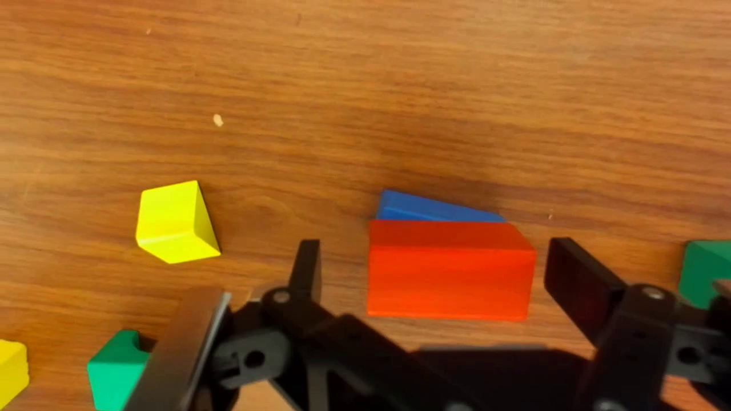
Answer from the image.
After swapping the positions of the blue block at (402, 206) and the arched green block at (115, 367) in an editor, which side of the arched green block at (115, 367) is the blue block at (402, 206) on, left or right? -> left
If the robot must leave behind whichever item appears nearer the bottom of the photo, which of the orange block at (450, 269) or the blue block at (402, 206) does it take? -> the blue block
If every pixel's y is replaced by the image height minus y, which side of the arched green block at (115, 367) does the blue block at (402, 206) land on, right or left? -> right
